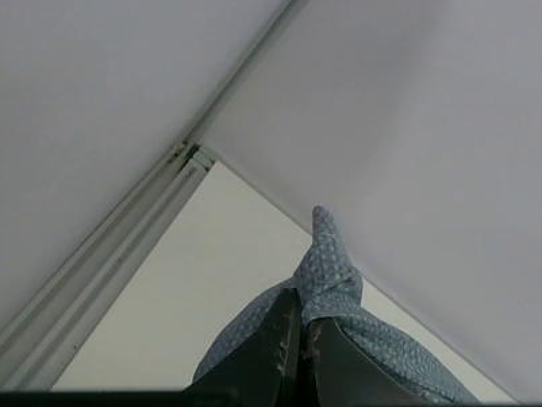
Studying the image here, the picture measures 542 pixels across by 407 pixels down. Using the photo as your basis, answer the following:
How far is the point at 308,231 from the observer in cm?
102.5

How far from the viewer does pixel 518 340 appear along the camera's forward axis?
103.7 centimetres

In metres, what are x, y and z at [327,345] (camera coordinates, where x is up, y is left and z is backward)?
(-0.027, -0.011, -0.100)

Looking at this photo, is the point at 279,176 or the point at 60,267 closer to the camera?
the point at 60,267

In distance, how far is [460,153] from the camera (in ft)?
2.90

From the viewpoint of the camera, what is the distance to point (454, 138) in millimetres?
874

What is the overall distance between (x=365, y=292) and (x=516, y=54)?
0.49 m

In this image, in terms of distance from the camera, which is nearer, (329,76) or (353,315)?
(353,315)

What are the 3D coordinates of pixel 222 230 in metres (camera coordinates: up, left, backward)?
(-0.045, 0.079, -0.866)

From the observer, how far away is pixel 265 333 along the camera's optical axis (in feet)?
0.35

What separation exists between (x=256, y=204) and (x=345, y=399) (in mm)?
895

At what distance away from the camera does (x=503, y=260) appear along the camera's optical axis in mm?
959

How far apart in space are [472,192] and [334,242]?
835 millimetres

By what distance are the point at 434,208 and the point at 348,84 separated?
0.27 meters

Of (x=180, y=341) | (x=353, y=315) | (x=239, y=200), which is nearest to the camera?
(x=353, y=315)

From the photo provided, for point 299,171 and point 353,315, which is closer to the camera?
point 353,315

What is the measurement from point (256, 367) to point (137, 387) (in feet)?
1.85

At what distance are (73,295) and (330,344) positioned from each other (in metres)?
0.62

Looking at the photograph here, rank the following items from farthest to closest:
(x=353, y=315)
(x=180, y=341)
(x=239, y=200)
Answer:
(x=239, y=200), (x=180, y=341), (x=353, y=315)

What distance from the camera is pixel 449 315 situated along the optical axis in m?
1.05

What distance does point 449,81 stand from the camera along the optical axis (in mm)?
832

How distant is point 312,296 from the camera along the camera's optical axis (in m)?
0.14

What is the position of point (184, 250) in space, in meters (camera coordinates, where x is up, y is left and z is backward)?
(-0.070, 0.127, -0.784)
